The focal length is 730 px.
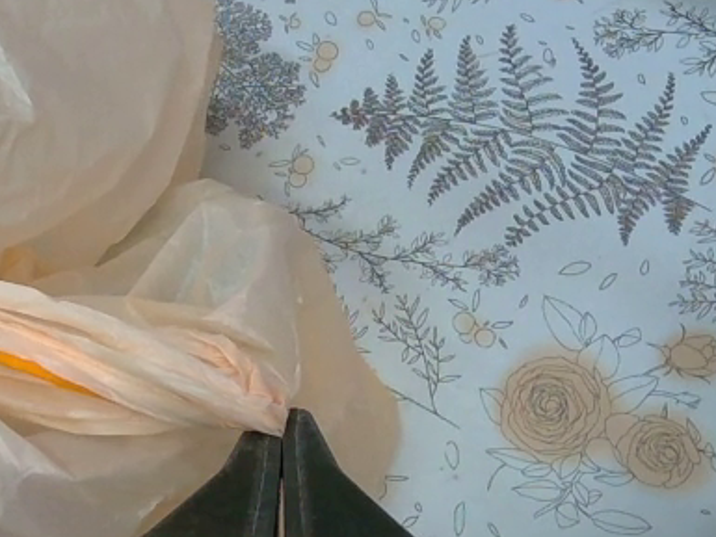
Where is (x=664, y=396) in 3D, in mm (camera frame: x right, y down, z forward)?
(116, 49, 284)

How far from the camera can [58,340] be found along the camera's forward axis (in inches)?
5.55

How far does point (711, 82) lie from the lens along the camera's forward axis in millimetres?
322

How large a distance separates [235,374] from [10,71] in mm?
100

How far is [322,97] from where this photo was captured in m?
0.353

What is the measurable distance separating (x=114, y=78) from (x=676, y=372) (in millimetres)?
226

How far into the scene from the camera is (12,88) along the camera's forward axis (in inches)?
7.01

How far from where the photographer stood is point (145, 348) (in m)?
0.140

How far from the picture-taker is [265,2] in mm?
376

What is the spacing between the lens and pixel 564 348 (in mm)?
296

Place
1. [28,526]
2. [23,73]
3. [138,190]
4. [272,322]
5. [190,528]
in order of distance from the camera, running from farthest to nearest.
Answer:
[138,190], [23,73], [272,322], [28,526], [190,528]

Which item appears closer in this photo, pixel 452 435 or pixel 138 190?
pixel 138 190

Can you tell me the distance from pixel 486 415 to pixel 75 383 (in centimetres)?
19.0

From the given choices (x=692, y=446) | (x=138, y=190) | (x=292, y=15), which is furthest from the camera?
(x=292, y=15)

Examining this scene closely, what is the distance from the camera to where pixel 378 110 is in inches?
13.59

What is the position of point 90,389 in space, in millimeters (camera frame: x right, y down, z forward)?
(-53, 24, 140)

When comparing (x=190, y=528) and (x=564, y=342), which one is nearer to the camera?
(x=190, y=528)

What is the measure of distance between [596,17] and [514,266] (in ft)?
0.394

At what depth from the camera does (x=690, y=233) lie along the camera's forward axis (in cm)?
30.3

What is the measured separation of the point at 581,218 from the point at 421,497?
132mm

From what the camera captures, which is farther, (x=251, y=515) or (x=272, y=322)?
(x=272, y=322)

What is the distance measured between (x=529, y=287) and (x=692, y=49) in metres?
0.124

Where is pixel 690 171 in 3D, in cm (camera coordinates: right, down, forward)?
(13.4, -3.8, 31.1)
